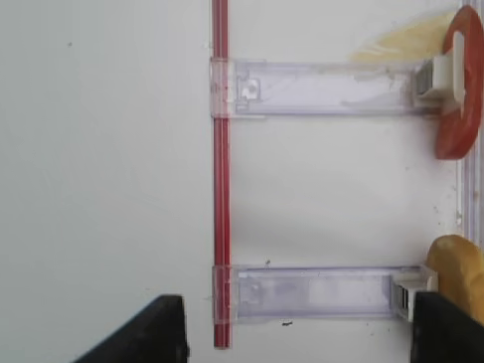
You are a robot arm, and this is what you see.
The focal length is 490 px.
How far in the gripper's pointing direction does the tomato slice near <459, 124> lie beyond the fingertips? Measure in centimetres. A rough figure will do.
About 18 cm
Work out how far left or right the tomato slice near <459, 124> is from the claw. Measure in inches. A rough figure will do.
Right 4 in
